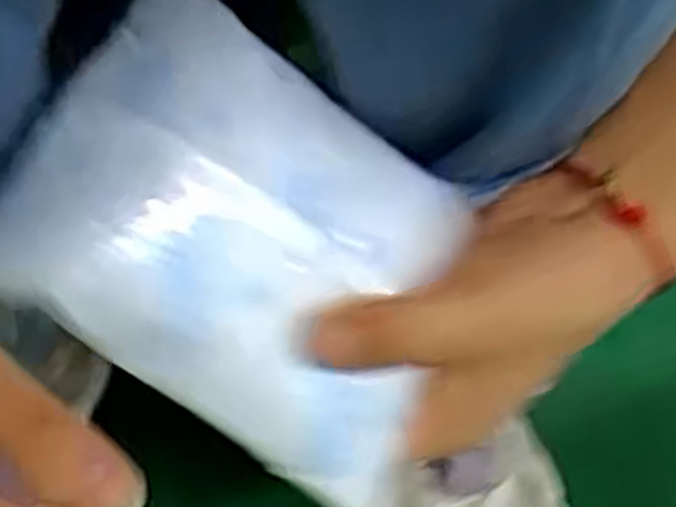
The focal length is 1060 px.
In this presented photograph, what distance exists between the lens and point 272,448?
32.4 cm

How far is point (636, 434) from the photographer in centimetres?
62.9

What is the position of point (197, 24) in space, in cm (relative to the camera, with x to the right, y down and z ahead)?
(-4.3, -6.9, 32.5)

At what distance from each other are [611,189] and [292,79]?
0.11 m

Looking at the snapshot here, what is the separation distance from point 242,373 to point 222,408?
0.01m

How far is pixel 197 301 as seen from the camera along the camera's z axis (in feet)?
1.00

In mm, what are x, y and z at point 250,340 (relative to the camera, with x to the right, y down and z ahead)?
(-26, 26, 311)

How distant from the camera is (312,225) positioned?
0.31m

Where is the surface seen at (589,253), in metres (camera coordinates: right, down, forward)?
(0.076, 0.001, 0.338)

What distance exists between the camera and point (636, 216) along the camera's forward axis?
34.5 cm

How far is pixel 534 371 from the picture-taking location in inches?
13.73

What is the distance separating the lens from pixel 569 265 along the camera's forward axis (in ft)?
1.10

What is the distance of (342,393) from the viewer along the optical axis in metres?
0.32

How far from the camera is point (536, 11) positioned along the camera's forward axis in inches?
11.15
